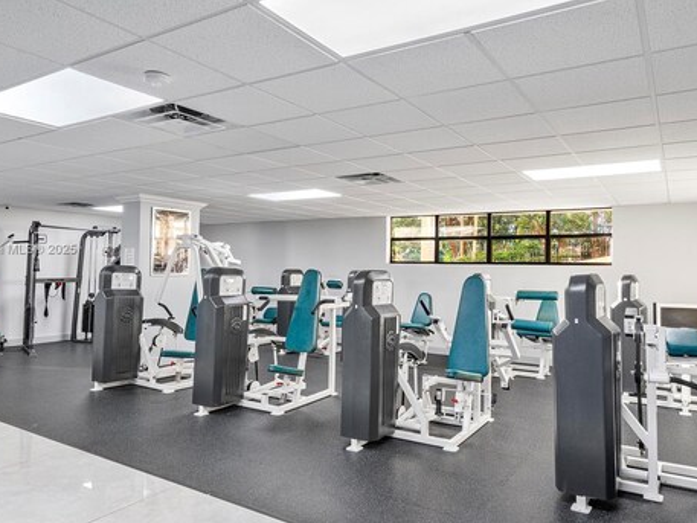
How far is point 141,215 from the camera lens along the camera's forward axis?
7.60 m

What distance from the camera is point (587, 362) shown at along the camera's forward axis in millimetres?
3085

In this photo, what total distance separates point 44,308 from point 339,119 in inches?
323

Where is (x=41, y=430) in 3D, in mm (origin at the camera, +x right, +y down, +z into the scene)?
(-2536, 1400, 4516)

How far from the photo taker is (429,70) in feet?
8.92

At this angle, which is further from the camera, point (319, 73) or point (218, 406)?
point (218, 406)

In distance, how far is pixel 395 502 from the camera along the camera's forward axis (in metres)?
3.14

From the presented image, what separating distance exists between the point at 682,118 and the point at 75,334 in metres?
9.81

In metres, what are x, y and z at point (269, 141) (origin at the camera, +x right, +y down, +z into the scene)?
(-0.63, -0.97, 4.23)

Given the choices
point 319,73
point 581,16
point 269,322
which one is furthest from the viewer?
point 269,322

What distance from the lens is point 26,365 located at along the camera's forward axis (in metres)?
7.53

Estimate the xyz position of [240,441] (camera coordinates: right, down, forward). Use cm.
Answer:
(-85, 142, 426)

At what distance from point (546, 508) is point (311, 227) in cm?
803

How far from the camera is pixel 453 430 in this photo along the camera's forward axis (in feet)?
15.1

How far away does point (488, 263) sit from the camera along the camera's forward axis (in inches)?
344

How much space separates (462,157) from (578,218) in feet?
13.9

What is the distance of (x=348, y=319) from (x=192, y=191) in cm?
372

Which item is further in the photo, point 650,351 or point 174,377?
point 174,377

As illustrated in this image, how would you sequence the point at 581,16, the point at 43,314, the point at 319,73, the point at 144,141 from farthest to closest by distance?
the point at 43,314 → the point at 144,141 → the point at 319,73 → the point at 581,16

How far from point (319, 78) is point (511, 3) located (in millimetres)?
1151

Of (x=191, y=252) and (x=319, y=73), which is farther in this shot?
(x=191, y=252)

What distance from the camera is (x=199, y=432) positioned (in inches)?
176

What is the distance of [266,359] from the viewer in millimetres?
8170
